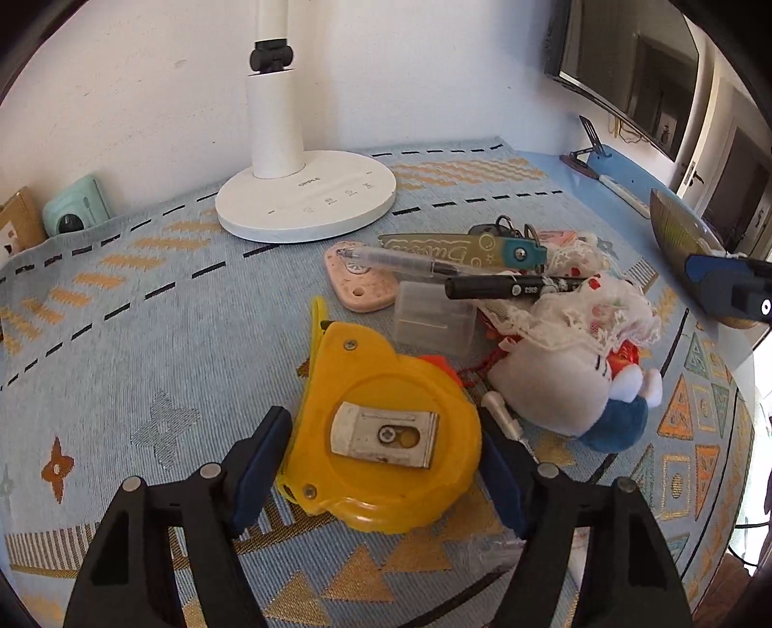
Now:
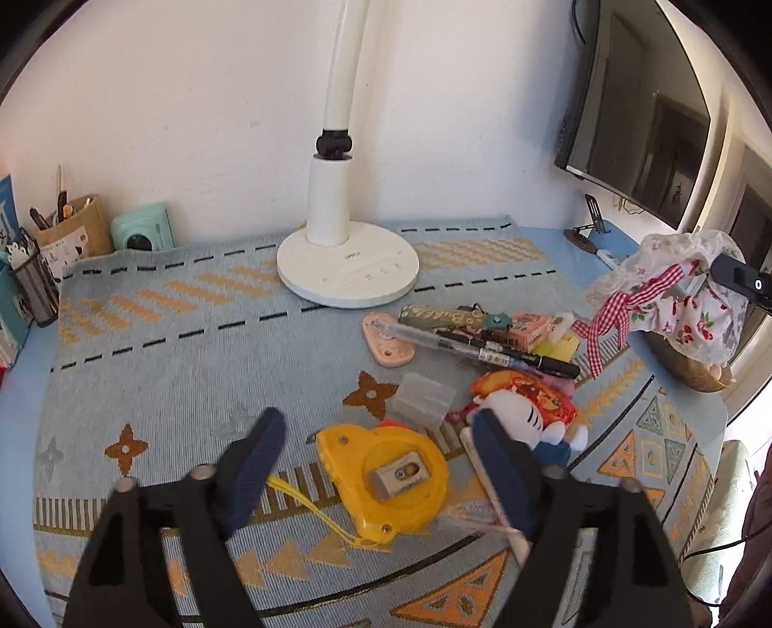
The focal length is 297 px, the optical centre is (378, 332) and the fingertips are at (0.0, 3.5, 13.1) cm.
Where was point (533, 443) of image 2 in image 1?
[604, 402]
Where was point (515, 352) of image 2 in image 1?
[541, 277]
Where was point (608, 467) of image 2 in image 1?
[667, 425]
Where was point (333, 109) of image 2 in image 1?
[264, 16]
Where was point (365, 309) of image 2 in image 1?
[329, 240]
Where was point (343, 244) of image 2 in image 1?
[298, 172]
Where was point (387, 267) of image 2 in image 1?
[354, 188]
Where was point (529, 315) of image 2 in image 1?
[548, 231]
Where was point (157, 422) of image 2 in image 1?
[81, 432]
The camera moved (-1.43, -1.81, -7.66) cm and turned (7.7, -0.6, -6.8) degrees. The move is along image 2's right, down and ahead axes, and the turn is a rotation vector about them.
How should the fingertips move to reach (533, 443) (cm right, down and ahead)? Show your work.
In image 1: (604, 402)
Lens distortion: too large to triangulate
Depth by eye ~ 15.9 cm
Right of the camera ~ 9.7 cm
Down from the camera ~ 7.0 cm
From the fingertips = (right, down, depth) - fingertips = (9.7, 7.0, 15.9) - (0.0, 3.5, 13.1) = (9.7, 3.5, 2.8) cm
Between the fingers? no
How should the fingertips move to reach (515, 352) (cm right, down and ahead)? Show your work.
In image 1: (541, 277)
Lens distortion: too large to triangulate
Depth by eye ~ 23.1 cm
Right of the camera ~ 11.5 cm
Down from the camera ~ 1.7 cm
From the fingertips = (right, down, depth) - fingertips = (11.5, 1.7, 23.1) - (0.0, 3.5, 13.1) = (11.5, -1.8, 10.0) cm
Between the fingers? no
